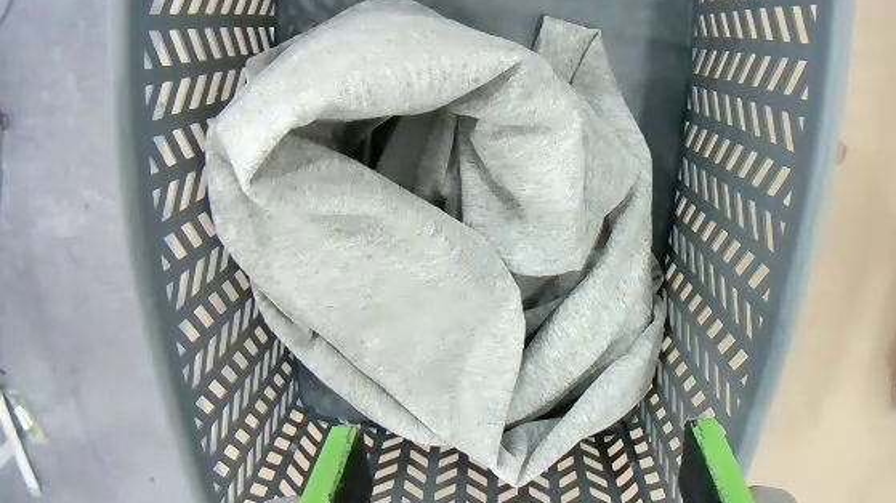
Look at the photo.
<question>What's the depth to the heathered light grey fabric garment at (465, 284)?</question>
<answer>0.23 meters</answer>
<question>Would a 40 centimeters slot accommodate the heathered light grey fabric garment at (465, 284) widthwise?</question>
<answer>yes</answer>
